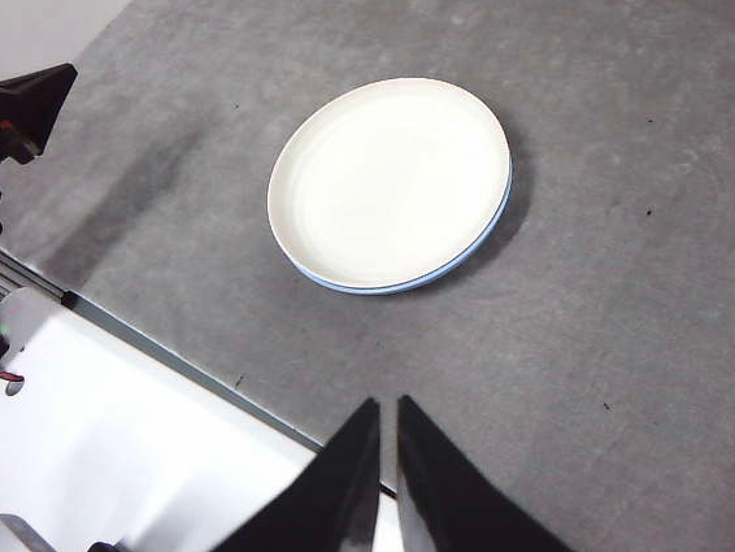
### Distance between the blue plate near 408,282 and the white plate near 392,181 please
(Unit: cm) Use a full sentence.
Measured in 3D, the distance from the blue plate near 408,282 to the white plate near 392,181 is 11.3 centimetres.

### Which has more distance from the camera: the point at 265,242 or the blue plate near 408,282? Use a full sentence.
Looking at the blue plate near 408,282 and the point at 265,242, the one further back is the point at 265,242.

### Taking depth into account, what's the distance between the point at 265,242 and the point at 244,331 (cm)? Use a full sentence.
The distance of the point at 265,242 from the point at 244,331 is about 8.8 centimetres.

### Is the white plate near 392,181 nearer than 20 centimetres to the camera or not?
No

